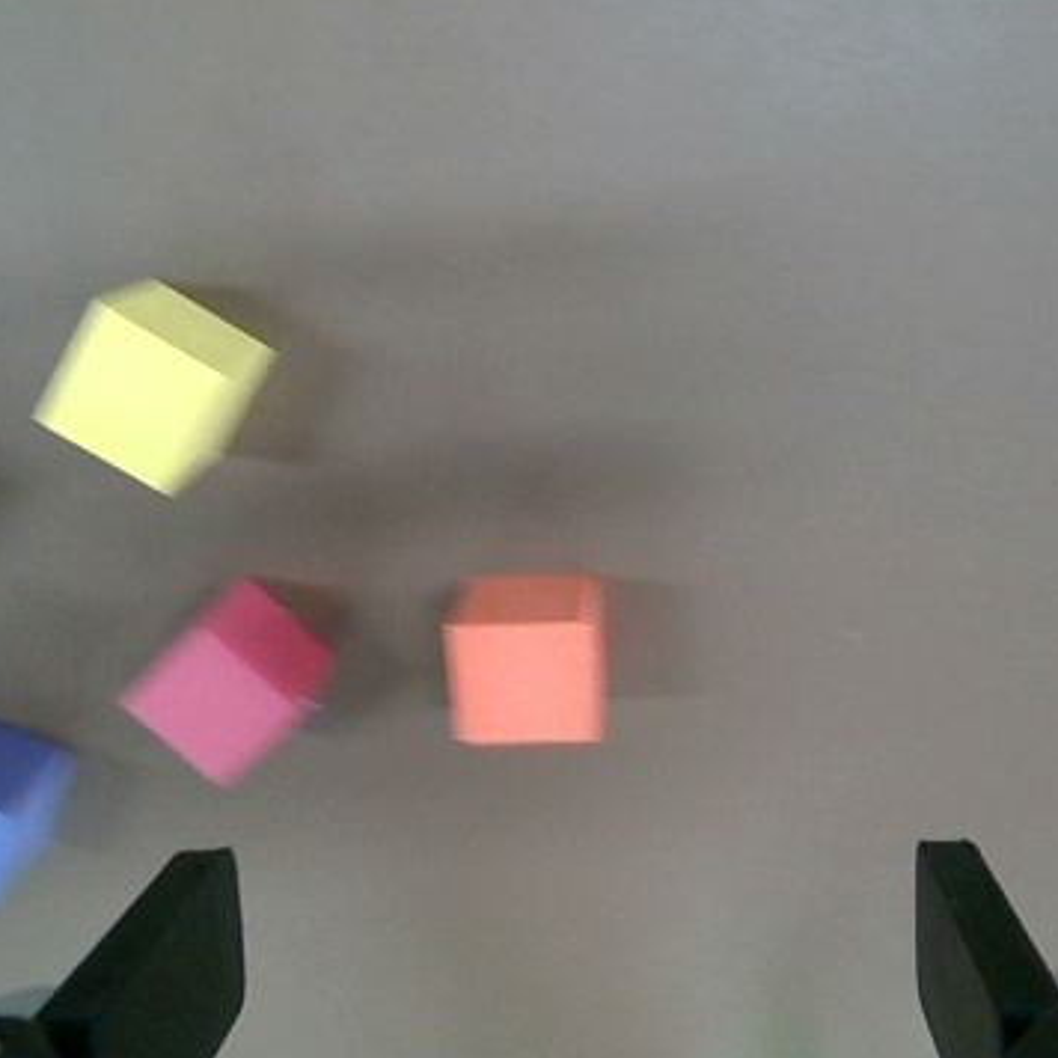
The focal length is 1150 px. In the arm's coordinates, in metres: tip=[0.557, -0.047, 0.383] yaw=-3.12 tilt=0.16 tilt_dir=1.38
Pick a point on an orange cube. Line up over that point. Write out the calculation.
Orange cube: at (524, 658)
Where the gripper would land: (650, 351)
Error right in the image ~ -0.057 m
Error up in the image ~ -0.131 m
Image right, in the arm's axes = (cos(yaw), sin(yaw)) = (cos(-3.12), sin(-3.12)) = (-1.000, -0.022)
Image up, in the arm's axes = (-sin(yaw), cos(yaw)) = (0.022, -1.000)
Move = error right * image right + error up * image up = -0.057 * (-1.000, -0.022) + (-0.131) * (0.022, -1.000) = (0.054, 0.132) m
Target = tip + move = (0.557, -0.047) + (0.054, 0.132) = (0.611, 0.085) m
Length of the move = sqrt(0.054**2 + 0.132**2) = 0.143 m
Lined up already (within 0.02 m)? 0.143 >= 0.02, so no
